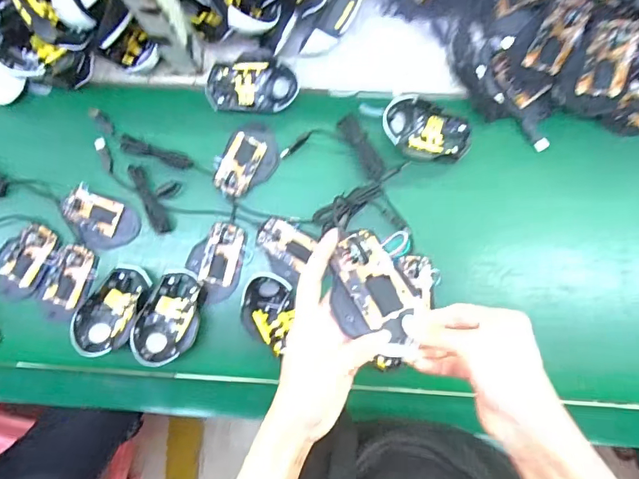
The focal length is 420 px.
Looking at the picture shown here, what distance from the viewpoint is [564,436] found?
11.83 inches

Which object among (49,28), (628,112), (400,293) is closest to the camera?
(400,293)

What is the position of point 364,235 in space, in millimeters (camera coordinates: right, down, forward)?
(40, -3, 375)

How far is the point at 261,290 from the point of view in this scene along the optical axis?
1.834 feet

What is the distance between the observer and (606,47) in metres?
0.498

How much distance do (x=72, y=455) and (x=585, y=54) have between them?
94.4cm

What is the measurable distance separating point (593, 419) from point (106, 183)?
0.776m

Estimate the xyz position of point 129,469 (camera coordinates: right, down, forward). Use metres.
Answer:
(-0.528, 0.638, 1.146)

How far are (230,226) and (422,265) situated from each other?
0.262 m

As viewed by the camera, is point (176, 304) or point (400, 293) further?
point (176, 304)

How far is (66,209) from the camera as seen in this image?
0.553m

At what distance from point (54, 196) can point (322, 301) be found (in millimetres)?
417

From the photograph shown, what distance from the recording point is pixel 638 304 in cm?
58.4

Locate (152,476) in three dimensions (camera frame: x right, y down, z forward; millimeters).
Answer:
(-548, 774, 1351)

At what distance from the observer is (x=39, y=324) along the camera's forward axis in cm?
56.2

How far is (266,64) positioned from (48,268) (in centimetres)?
40.5

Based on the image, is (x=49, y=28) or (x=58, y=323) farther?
(x=58, y=323)

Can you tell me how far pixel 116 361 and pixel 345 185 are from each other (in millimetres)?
397

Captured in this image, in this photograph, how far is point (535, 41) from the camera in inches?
20.90

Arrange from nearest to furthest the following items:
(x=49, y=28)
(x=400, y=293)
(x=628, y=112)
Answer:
(x=400, y=293) < (x=49, y=28) < (x=628, y=112)

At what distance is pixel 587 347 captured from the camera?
576mm

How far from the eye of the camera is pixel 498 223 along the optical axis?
574 millimetres

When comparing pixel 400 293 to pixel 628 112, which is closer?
pixel 400 293
